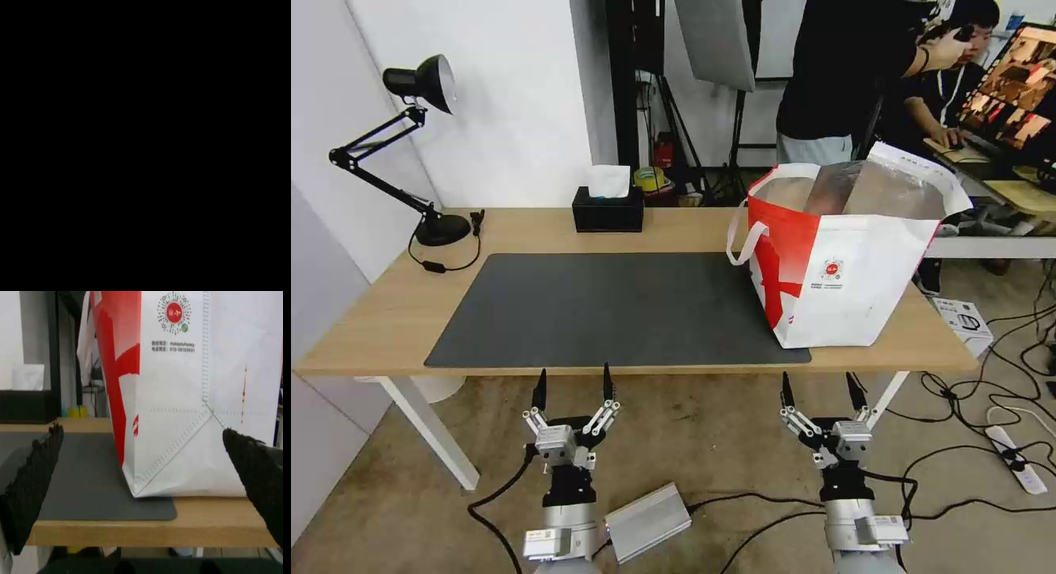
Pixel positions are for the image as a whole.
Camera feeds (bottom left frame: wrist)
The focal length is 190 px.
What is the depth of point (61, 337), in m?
1.090
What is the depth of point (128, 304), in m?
0.259
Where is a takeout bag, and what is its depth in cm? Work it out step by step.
Position in the image: (189, 393)
Edges: (107, 394), (279, 394)
Apparent size = 279 - 107 = 172 px
Actual size: about 25.1 cm
Distance from the camera = focal length * actual size / apparent size = 190 * 25.1 / 172 = 27.7 cm
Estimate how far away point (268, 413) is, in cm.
26.5
